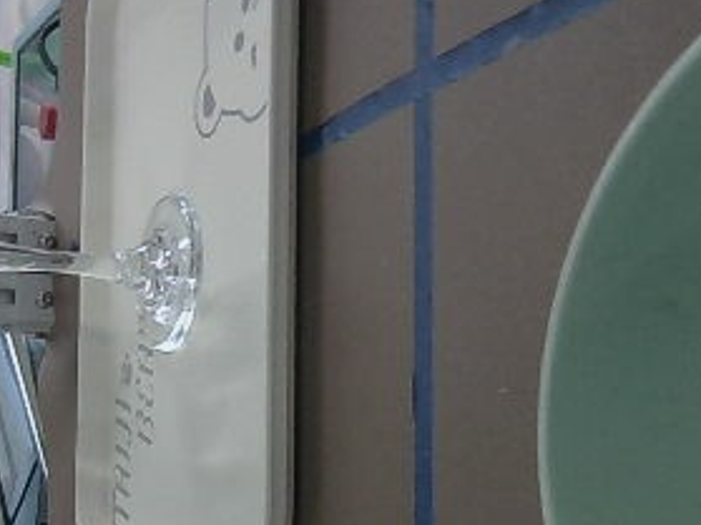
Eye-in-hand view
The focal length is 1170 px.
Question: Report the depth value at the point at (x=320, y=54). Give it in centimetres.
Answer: 42.5

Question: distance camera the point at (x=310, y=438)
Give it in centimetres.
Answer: 40.8

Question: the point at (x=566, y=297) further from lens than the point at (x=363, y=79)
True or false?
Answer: False

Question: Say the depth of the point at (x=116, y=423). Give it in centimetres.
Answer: 58.0

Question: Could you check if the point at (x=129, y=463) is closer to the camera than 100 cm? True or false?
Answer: True

